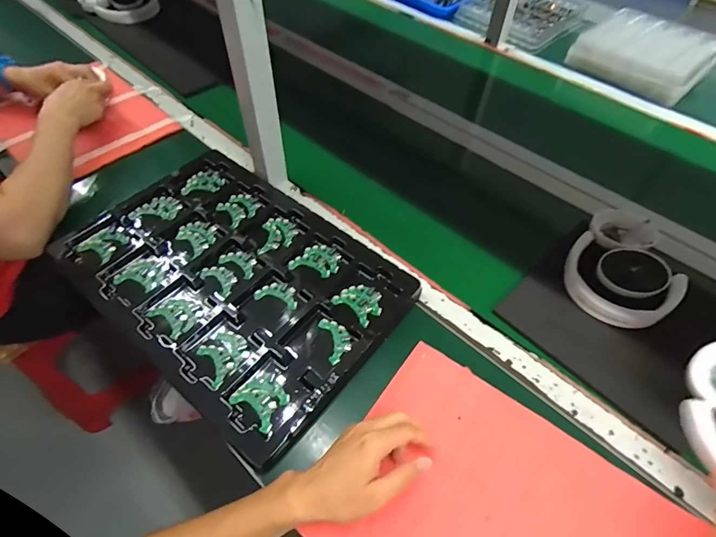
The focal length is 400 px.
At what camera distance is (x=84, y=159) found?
71.1 cm

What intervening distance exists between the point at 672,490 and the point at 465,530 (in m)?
0.235

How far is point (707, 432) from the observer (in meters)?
0.402

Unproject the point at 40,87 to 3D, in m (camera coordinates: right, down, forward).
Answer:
(-0.645, -0.367, 0.819)

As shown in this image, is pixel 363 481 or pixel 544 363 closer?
pixel 363 481

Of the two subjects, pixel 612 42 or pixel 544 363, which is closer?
pixel 544 363

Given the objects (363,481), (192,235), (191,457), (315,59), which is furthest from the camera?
(191,457)

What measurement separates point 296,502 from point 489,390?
0.842 ft

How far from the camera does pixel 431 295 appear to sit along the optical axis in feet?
1.904

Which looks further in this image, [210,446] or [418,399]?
[210,446]

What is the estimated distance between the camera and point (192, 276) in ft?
1.849

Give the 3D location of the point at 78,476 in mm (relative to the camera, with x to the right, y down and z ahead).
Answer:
(-840, 625, 1214)

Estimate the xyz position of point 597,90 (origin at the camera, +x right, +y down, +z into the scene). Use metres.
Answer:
(0.556, -0.414, 0.938)

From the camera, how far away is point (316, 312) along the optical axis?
54.1 centimetres

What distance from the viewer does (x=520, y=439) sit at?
0.456m

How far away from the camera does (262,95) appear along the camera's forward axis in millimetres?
578

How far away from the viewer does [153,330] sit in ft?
1.729

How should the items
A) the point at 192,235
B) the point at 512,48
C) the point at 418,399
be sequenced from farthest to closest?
the point at 512,48 > the point at 192,235 > the point at 418,399

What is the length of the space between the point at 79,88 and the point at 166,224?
310 mm

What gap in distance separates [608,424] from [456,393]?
0.181 m

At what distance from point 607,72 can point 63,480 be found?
1810 millimetres

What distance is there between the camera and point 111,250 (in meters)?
0.599

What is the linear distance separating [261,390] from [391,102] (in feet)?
2.284
